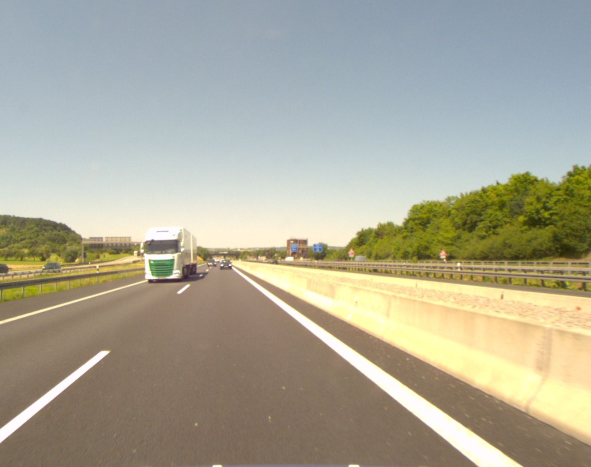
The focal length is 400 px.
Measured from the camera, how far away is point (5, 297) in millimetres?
17099

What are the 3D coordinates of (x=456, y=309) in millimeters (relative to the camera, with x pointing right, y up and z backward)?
(2825, -1437, -8124)

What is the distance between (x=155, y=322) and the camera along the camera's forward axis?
396 inches

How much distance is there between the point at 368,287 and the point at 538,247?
5112cm

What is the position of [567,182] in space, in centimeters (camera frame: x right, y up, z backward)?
(3266, 599, -5922)

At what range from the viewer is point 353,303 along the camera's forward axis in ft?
31.2

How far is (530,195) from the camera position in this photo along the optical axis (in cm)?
6759

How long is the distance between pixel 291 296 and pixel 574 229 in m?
47.2

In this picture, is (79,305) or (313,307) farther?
(79,305)

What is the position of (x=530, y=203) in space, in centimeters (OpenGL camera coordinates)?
(3022, 368, -6233)

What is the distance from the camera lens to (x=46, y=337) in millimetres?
7993

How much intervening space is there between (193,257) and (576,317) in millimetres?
33932

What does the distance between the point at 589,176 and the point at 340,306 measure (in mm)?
63844

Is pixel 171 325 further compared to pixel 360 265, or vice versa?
pixel 360 265

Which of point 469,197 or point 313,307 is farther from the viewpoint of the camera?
point 469,197

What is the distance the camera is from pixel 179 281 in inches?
1087

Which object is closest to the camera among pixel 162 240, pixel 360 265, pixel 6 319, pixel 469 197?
pixel 6 319

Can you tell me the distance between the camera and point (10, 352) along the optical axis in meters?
6.55

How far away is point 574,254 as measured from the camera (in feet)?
176

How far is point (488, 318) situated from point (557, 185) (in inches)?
2459

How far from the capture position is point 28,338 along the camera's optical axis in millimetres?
7904

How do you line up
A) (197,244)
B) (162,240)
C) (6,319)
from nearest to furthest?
(6,319) → (162,240) → (197,244)

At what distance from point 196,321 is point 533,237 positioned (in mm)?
57514
